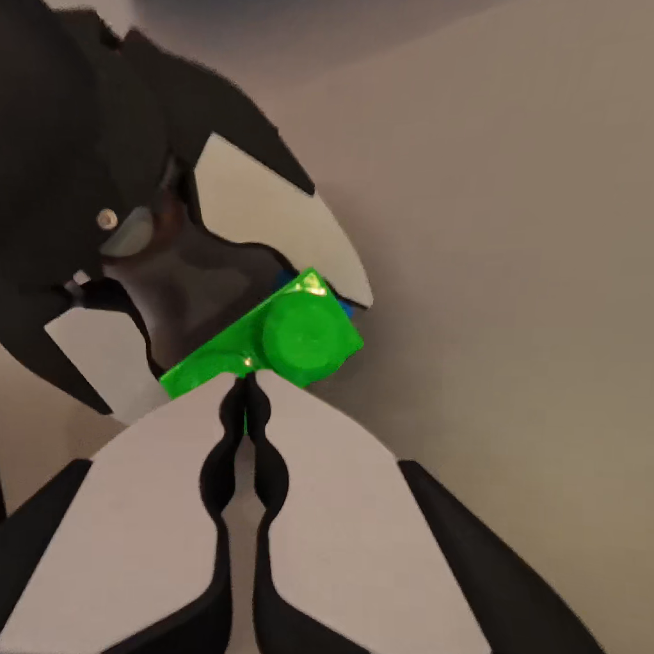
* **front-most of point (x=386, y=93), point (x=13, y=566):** Point (x=13, y=566).
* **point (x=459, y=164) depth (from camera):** 10.4in.
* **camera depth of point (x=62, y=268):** 6.1in.
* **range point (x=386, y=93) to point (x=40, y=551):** 10.0in.
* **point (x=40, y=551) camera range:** 2.6in.
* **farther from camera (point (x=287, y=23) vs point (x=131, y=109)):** Point (x=287, y=23).
